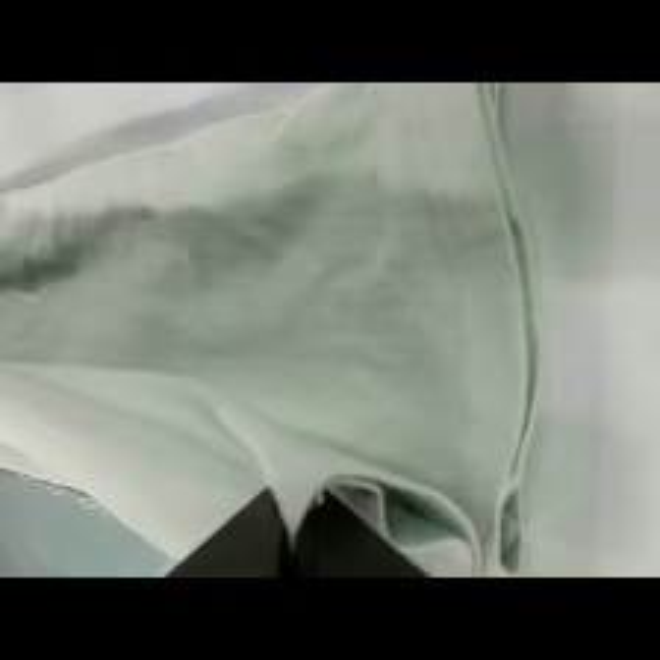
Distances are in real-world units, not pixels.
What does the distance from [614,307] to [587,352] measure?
15 millimetres

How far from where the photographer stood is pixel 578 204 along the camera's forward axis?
18.8cm

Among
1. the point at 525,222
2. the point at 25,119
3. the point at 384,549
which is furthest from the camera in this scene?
the point at 25,119

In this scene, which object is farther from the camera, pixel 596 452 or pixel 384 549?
pixel 596 452

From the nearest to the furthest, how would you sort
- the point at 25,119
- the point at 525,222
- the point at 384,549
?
the point at 384,549 → the point at 525,222 → the point at 25,119

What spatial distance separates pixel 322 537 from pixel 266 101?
0.520ft

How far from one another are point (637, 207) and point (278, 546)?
128mm

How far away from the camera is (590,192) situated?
7.30 inches

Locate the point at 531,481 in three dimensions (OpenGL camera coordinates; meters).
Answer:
(0.080, -0.037, -0.219)

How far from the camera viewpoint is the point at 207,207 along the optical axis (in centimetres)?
24.9

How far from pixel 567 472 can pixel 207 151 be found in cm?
16.6

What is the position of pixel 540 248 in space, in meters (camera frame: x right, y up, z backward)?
(0.074, 0.035, -0.198)

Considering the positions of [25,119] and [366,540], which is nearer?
[366,540]

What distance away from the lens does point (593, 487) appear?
209mm

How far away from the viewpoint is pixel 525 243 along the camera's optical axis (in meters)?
0.200

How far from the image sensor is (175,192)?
256 mm

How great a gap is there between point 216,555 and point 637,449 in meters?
0.131

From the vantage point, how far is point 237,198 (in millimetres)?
242

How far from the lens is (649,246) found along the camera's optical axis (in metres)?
0.180

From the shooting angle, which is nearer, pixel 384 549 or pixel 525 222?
pixel 384 549

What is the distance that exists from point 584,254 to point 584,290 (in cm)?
1.0

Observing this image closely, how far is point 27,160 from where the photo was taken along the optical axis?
0.335 m

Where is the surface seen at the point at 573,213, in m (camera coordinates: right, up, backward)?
(0.080, 0.043, -0.190)
